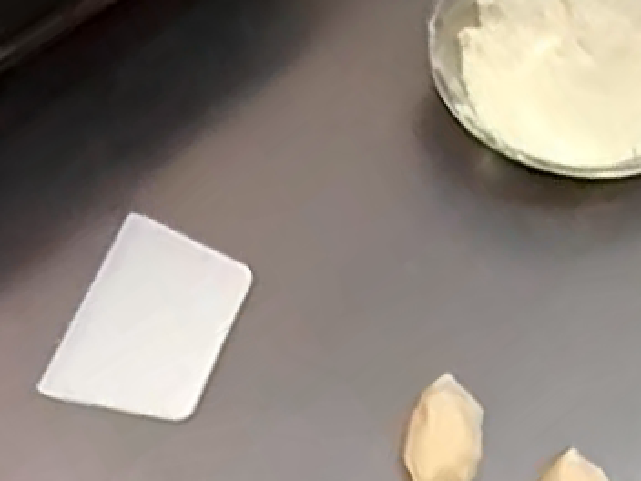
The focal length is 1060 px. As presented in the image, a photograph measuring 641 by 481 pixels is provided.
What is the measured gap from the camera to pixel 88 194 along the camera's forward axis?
0.770 meters

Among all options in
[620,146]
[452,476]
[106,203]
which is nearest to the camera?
[452,476]

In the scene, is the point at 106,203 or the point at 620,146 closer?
the point at 620,146

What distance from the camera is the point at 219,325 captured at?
2.117 ft

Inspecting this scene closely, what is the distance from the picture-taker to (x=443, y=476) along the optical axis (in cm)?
58.9

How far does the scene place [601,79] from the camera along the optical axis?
0.715m

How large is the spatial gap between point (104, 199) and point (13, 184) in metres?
0.074

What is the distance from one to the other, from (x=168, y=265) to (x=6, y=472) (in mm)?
159

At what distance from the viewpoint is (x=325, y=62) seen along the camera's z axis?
997mm

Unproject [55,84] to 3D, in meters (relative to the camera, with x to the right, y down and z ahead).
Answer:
(-0.194, -0.114, 0.774)

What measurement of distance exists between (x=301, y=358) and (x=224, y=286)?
0.065 m

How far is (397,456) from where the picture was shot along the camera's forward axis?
0.600 metres

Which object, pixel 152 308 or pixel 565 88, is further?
pixel 565 88

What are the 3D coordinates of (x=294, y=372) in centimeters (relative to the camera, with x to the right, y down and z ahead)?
(-1.6, 7.9, 63.3)

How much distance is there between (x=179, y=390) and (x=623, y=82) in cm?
34.9

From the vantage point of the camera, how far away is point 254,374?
2.077ft

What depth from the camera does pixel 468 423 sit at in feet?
1.951

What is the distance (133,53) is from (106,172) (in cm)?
9.1

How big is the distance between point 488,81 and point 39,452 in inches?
14.97

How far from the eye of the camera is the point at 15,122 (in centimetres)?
76.0

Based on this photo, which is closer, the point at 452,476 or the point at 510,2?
the point at 452,476

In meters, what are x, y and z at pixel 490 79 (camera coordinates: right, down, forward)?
(0.114, -0.108, 0.729)

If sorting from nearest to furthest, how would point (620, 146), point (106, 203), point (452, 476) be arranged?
point (452, 476) < point (620, 146) < point (106, 203)
